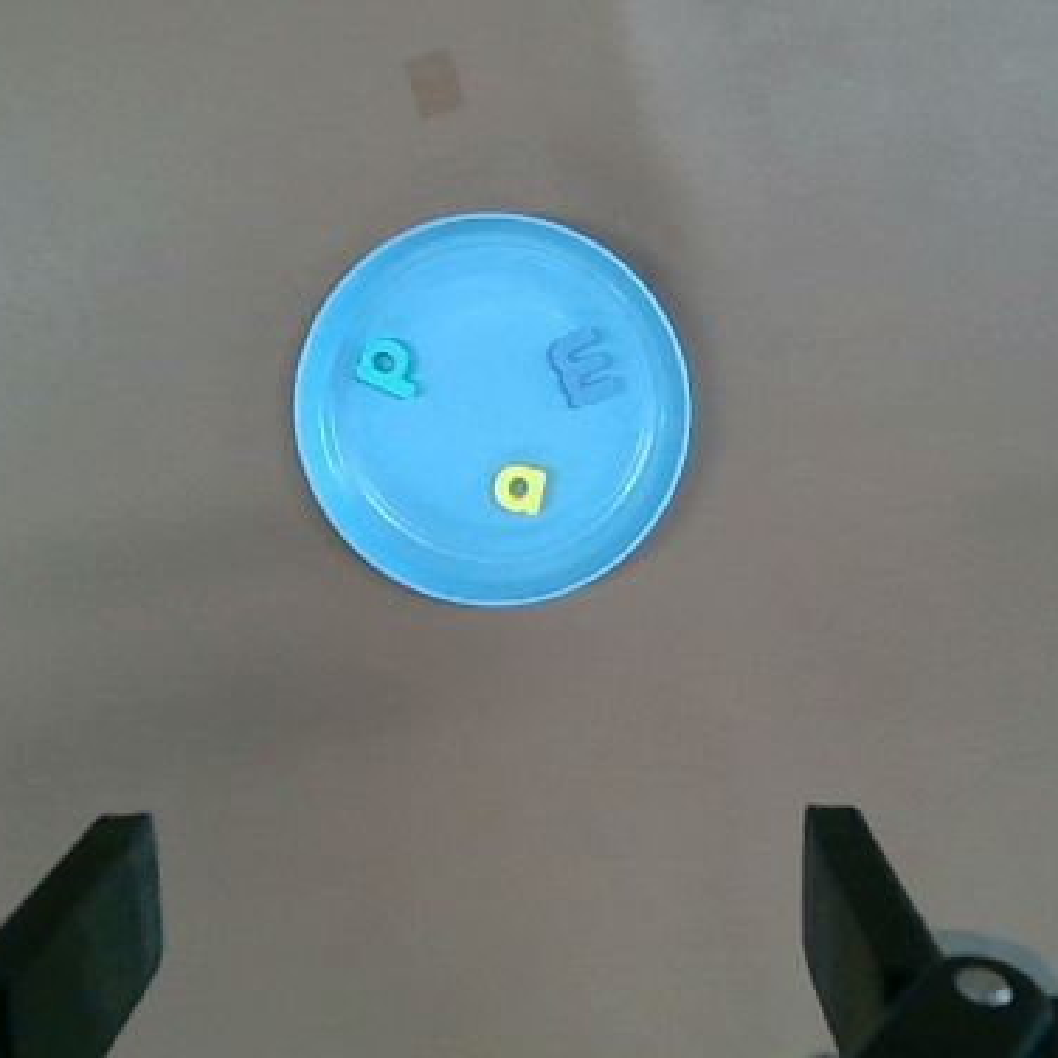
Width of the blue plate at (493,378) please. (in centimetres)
About 19.7 centimetres, judging by the image.
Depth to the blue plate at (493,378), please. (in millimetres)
The blue plate at (493,378) sits about 562 millimetres away.
